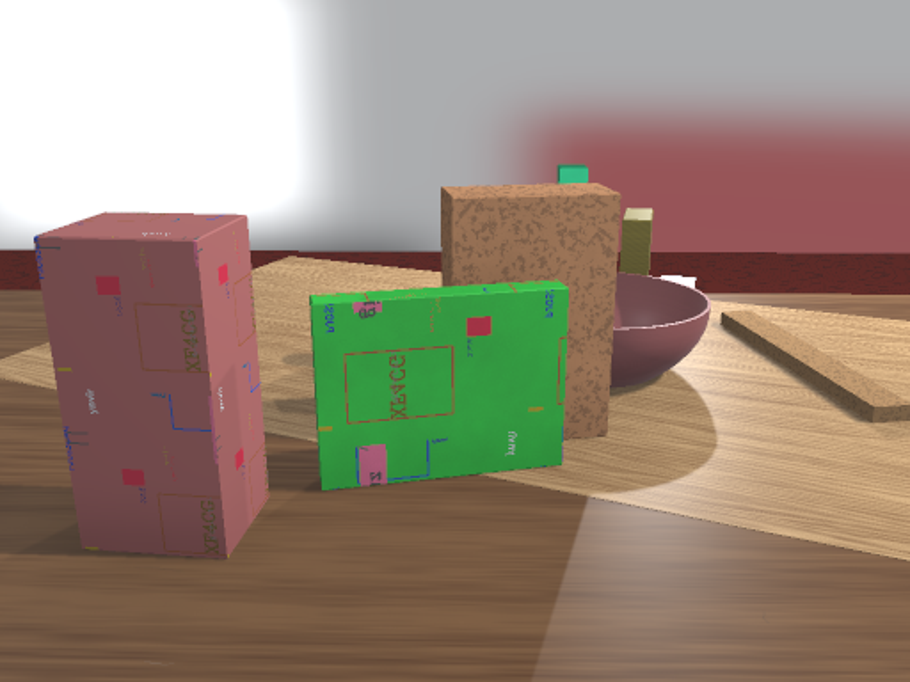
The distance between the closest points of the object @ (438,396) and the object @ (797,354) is 21 cm.
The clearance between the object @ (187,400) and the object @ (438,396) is 3 cm.
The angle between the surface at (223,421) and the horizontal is 90 deg.
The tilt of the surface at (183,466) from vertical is 0 deg.
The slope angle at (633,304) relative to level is 64 deg.
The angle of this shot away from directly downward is 72 deg.
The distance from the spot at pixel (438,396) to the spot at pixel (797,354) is 32 cm.
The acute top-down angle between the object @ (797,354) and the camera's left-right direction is 81 deg.
